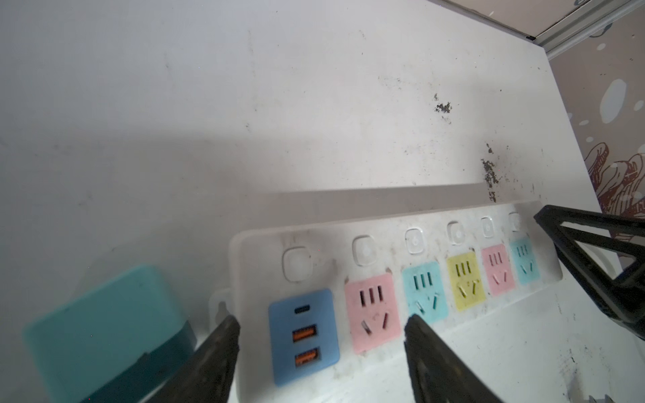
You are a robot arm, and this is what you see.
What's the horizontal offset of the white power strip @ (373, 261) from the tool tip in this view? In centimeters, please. Right by 3.0 centimeters.
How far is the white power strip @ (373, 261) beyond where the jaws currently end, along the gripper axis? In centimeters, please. 3.6 centimeters.
